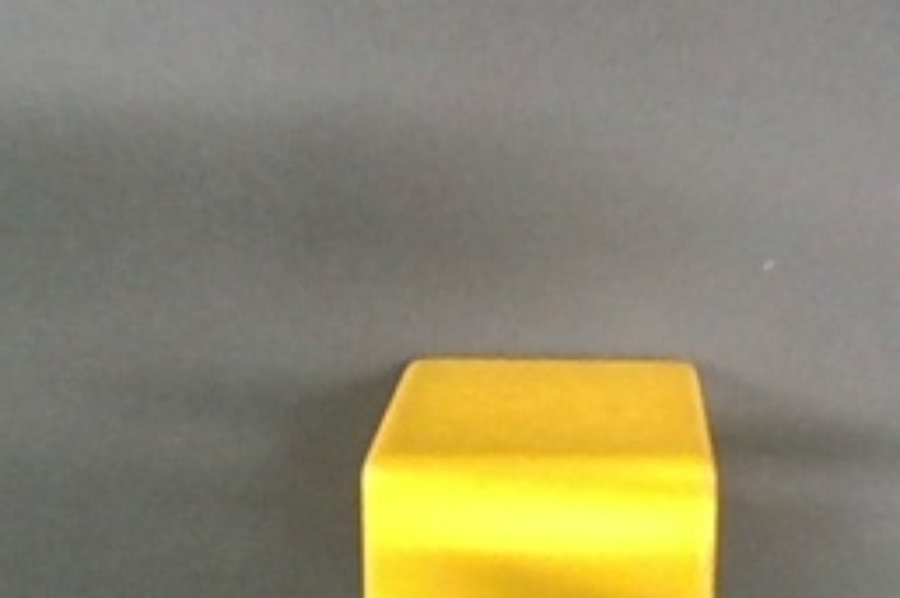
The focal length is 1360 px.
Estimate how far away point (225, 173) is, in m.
0.230
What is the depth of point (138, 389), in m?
0.236
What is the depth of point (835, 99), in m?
0.230
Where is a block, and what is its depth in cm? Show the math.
Pixel: (541, 564)
Edges: (362, 568), (716, 568)
Apparent span = 716 − 362 = 354 px
Real span ≈ 4.9 cm
Distance from the camera = focal length × real span ÷ apparent span = 1360 × 4.9 ÷ 354 = 18.8 cm
